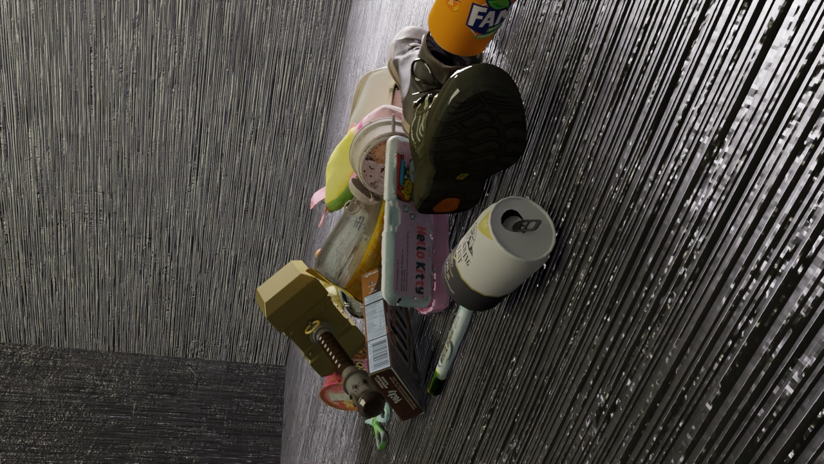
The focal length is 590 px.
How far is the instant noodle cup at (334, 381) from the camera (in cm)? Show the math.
Edges: (364, 347), (347, 411)
Actual size ≈ 11.9 cm
Size in the image = √((364 - 347)² + (411 - 347)²) = 66 px
Depth = focal length × actual size / size in the image = 590 × 11.9 / 66 = 106.4 cm
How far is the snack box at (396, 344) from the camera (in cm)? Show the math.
Edges: (377, 269), (402, 420)
Actual size ≈ 20.6 cm
Size in the image = √((402 - 377)² + (420 - 269)²) = 153 px
Depth = focal length × actual size / size in the image = 590 × 20.6 / 153 = 79.4 cm
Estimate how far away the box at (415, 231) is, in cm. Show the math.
Edges: (406, 137), (406, 308)
Actual size ≈ 20.8 cm
Size in the image = 308 - 137 = 171 px
Depth = focal length × actual size / size in the image = 590 × 20.8 / 171 = 71.8 cm
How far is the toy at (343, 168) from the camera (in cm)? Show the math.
Edges: (392, 104), (318, 226)
Actual size ≈ 22.8 cm
Size in the image = √((392 - 318)² + (226 - 104)²) = 143 px
Depth = focal length × actual size / size in the image = 590 × 22.8 / 143 = 94.1 cm
